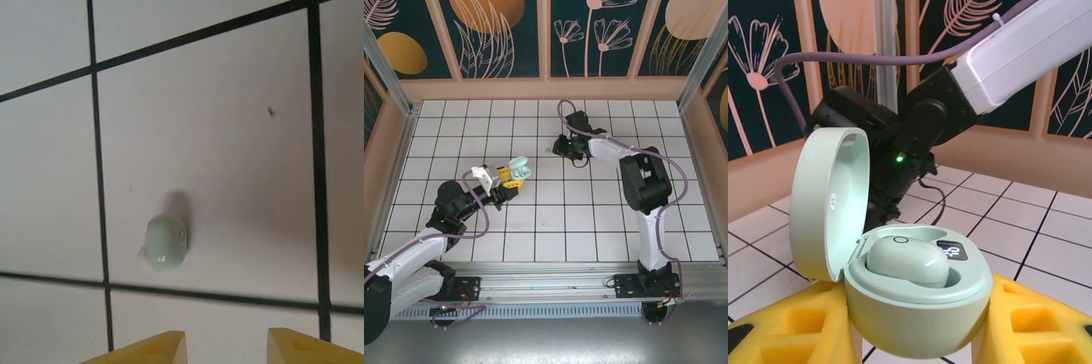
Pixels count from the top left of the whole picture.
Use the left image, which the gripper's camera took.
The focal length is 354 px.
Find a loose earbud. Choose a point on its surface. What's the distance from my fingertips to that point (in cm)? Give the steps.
Where the fingertips would meet: at (226, 348), depth ≈ 9.3 cm
Loose earbud: at (167, 242), depth ≈ 13.3 cm
Forward = object depth - fingertip depth = 13.3 - 9.3 = 4.0 cm
Right of the fingertips ≈ -2.2 cm
Down from the fingertips ≈ -2.5 cm
Total distance = √(forward² + right² + down²) = √(4.0² + (-2.2)² + (-2.5)²) = 5.2 cm
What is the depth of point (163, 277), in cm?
14.8
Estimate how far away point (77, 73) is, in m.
0.165
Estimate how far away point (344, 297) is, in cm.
11.3
